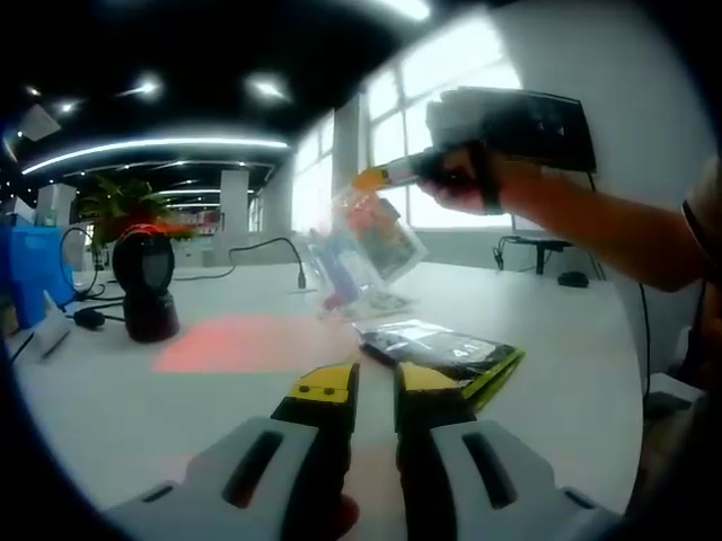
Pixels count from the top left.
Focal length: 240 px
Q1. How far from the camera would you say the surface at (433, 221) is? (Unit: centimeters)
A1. 179.9 cm

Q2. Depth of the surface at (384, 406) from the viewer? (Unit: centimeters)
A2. 14.9 cm

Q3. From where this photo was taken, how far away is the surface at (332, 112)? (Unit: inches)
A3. 112.3 in

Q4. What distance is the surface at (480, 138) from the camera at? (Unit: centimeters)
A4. 22.3 cm

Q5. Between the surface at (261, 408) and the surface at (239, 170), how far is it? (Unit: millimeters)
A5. 5667 mm

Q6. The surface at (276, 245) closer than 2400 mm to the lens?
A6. yes

